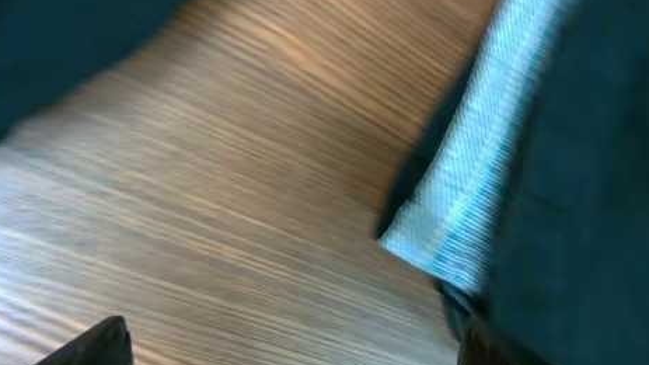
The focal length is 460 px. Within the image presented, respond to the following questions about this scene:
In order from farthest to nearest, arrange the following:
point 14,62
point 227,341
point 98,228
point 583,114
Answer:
point 583,114 → point 227,341 → point 98,228 → point 14,62

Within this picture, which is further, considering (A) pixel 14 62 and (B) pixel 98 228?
(B) pixel 98 228

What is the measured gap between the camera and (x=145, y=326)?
17.8 centimetres

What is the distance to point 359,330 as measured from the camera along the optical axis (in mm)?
206

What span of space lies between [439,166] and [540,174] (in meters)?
0.049

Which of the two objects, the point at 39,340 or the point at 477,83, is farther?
the point at 477,83

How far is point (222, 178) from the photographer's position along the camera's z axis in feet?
0.577

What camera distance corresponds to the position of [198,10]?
162mm

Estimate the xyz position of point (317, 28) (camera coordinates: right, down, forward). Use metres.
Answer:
(-0.003, -0.060, 0.176)

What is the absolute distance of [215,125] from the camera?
172 millimetres

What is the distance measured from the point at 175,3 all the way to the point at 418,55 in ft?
0.333

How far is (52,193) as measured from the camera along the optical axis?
159mm

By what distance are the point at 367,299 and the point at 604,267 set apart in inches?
4.64

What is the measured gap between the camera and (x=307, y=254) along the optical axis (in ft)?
0.631

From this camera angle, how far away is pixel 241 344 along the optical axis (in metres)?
0.191

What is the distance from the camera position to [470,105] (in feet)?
0.649

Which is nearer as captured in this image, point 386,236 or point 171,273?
point 171,273

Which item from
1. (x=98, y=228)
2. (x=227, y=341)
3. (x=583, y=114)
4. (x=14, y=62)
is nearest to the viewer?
(x=14, y=62)

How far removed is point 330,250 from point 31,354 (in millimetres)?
123

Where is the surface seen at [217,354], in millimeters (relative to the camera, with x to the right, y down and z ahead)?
(-45, 72, 189)

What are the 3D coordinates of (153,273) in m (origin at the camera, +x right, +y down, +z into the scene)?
(-0.067, 0.035, 0.175)

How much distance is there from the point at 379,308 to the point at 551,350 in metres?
0.087

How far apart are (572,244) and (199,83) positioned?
0.182m
